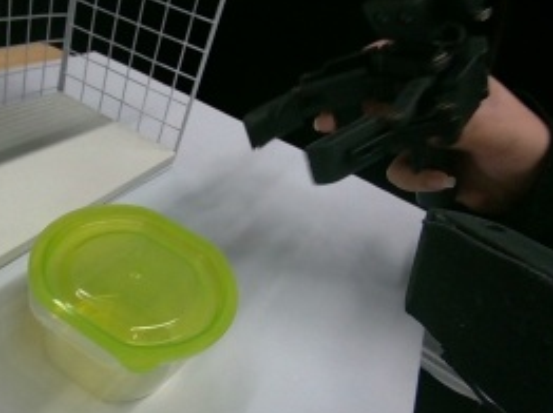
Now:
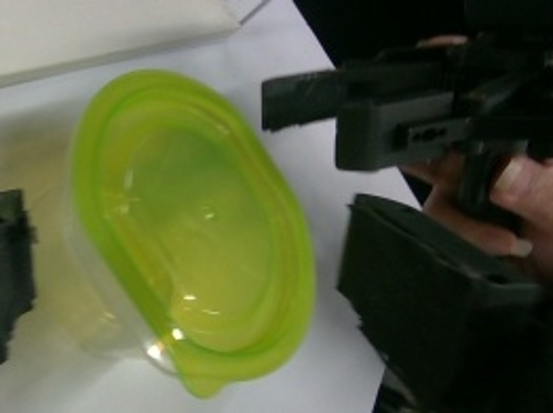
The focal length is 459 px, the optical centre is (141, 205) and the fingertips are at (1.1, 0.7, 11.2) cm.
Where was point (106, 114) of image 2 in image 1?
[43, 251]
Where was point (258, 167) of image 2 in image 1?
[171, 232]
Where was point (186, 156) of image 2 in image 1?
[116, 250]
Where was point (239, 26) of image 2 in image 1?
[175, 153]
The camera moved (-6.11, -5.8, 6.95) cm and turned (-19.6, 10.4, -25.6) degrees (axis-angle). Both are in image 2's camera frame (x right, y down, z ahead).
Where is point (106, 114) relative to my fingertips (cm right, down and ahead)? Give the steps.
Match in image 1: (43, 251)
Lens distortion: small
Without the rotation = (43, 251) rotated by (19.6, -10.4, 25.6) degrees = (-27, 22)
Parallax in x = -27 − 106 = -133 px
Pixels from centre = -27 − 141 = -168 px
Depth = (focal length × move right − pixels from centre × move ahead) ÷ parallax = (459 × (-6.11) − (-168) × 6.95) ÷ (-133) = (-2804.49 − (-1167.6)) ÷ (-133) = -1636.89 ÷ (-133) = 12.3 cm
Right of the camera = (x − centre x) × depth ÷ focal length = (106 − 141) × 12.3 ÷ 459 = -0.9 cm
Down from the camera = (y − centre y) × depth ÷ focal length = (114 − 205) × 12.3 ÷ 459 = -2.4 cm
From the fingertips = (right, down, depth) − fingertips = (-0.9, -2.4, 12.3) − (1.1, 0.7, 11.2) = (-2.0, -3.1, 1.1) cm
Is that point where the fingertips would close? no
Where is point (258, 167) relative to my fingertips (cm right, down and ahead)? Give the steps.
Match in image 1: (171, 232)
Lens distortion: small
Without the rotation = (171, 232) rotated by (19.6, -10.4, 25.6) degrees = (110, 68)
Parallax in x = 110 − 258 = -148 px
Pixels from centre = 110 − 141 = -31 px
Depth = (focal length × move right − pixels from centre × move ahead) ÷ parallax = (459 × (-6.11) − (-31) × 6.95) ÷ (-148) = (-2804.49 − (-215.45)) ÷ (-148) = -2589.04 ÷ (-148) = 17.5 cm
Right of the camera = (x − centre x) × depth ÷ focal length = (258 − 141) × 17.5 ÷ 459 = 4.5 cm
Down from the camera = (y − centre y) × depth ÷ focal length = (167 − 205) × 17.5 ÷ 459 = -1.4 cm
From the fingertips = (right, down, depth) − fingertips = (4.5, -1.4, 17.5) − (1.1, 0.7, 11.2) = (3.4, -2.1, 6.3) cm
Is that point where the fingertips would close? no
